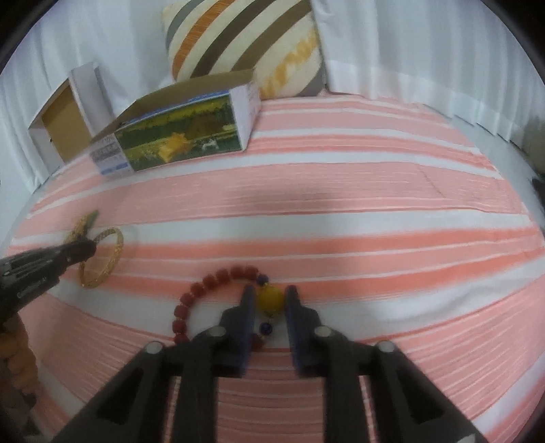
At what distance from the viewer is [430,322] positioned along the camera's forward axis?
0.315ft

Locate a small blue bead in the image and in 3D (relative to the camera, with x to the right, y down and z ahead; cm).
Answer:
[266, 327], at (-0.2, 5.2, 10.9)

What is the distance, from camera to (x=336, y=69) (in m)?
0.37

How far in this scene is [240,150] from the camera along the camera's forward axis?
0.823 ft

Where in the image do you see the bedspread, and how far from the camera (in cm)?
[374,211], 16.2 cm

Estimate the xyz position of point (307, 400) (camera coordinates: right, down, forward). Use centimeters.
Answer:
(2.0, 8.7, 8.3)

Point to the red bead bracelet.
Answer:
(204,286)

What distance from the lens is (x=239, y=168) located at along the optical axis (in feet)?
0.75

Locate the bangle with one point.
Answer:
[116,253]

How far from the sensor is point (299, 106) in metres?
0.36

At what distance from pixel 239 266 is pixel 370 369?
0.10m

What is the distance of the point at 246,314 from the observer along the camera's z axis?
9.1cm

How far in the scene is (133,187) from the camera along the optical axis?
24.2 centimetres

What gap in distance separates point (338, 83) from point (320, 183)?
1.326 feet

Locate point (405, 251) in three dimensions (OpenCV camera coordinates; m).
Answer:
(0.103, 0.013, 0.133)

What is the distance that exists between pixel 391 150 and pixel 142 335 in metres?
0.33

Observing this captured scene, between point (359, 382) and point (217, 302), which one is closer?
point (359, 382)

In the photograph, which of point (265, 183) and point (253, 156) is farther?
point (253, 156)

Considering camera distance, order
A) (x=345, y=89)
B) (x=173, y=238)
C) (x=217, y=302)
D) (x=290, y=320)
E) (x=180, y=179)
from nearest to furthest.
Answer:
(x=290, y=320), (x=217, y=302), (x=173, y=238), (x=180, y=179), (x=345, y=89)

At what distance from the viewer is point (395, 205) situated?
0.539 feet

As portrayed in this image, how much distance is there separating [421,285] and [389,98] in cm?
54.2
